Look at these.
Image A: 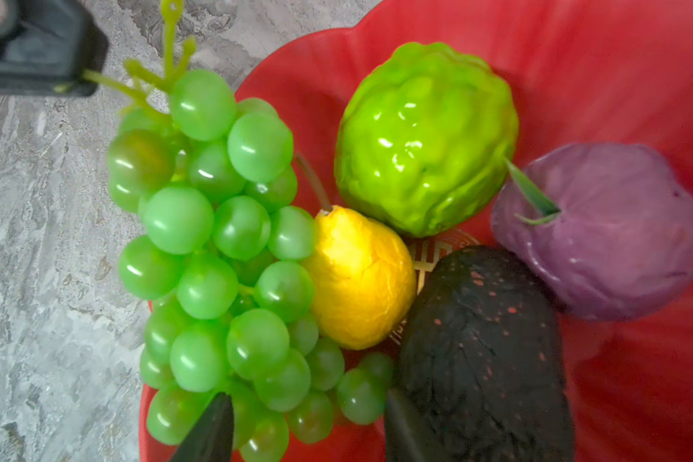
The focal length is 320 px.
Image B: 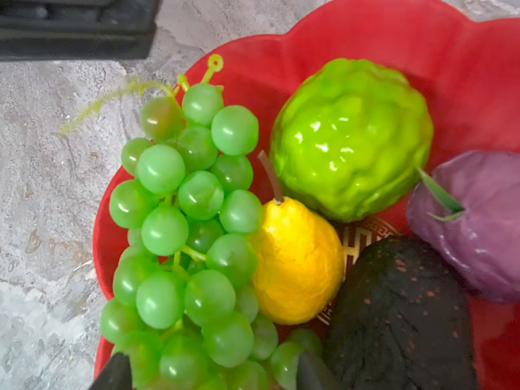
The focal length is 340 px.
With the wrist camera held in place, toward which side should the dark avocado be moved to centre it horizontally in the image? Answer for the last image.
left

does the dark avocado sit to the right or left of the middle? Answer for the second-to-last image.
right

